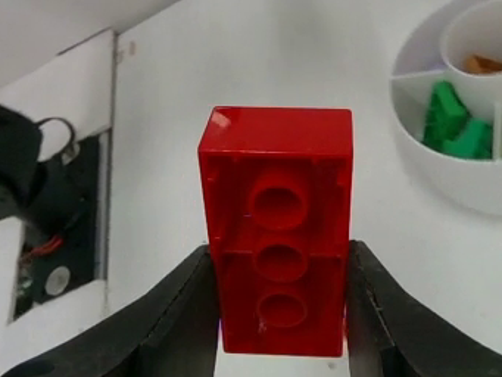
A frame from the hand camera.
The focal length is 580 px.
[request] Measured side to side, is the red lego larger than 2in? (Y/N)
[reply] N
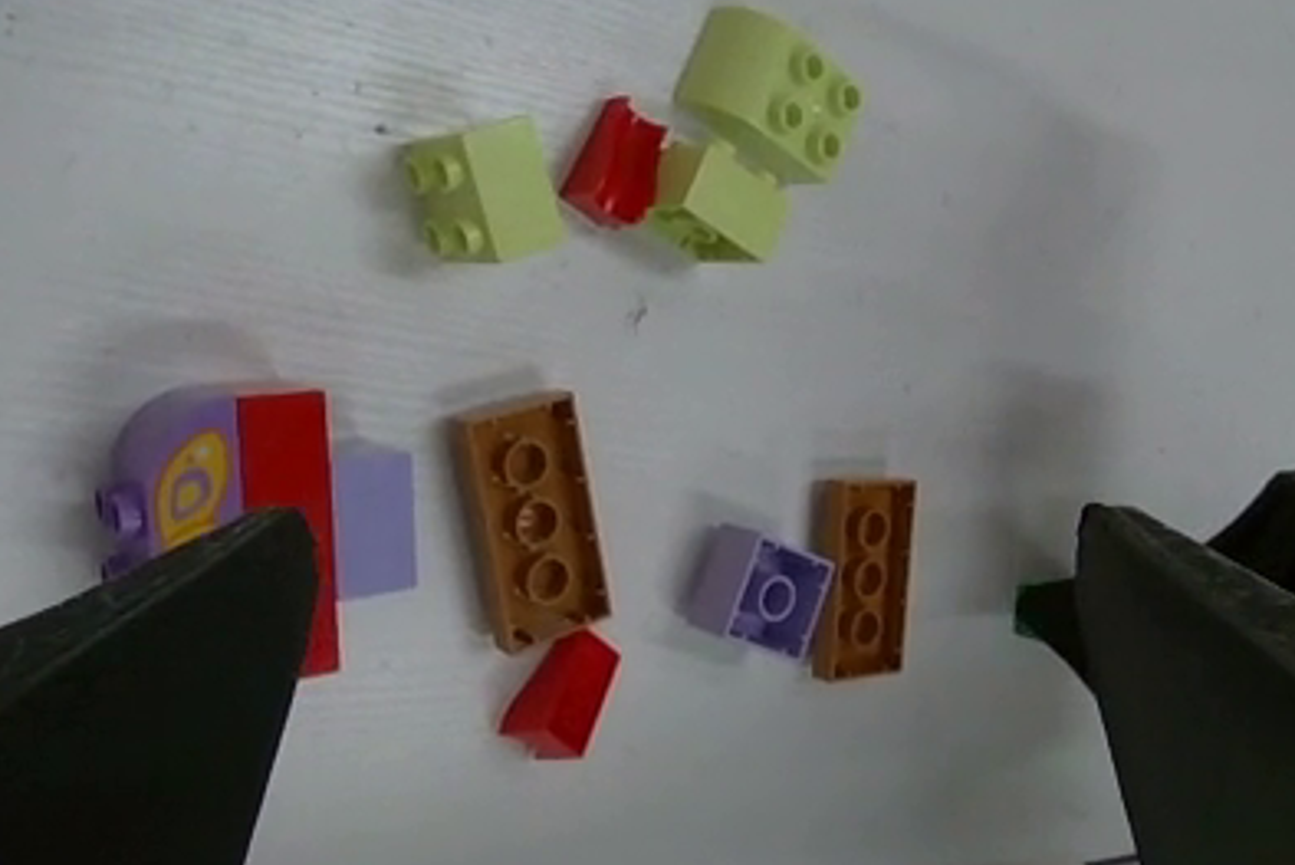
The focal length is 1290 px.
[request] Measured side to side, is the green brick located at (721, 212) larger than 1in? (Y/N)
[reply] Y
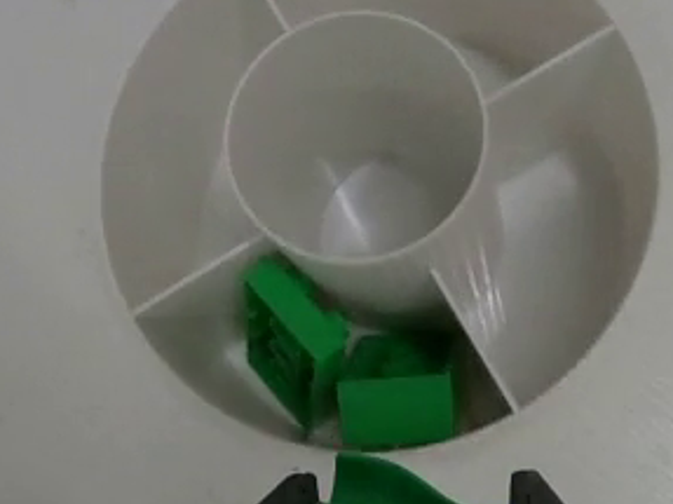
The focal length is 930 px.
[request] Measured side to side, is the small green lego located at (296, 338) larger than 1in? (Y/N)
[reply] Y
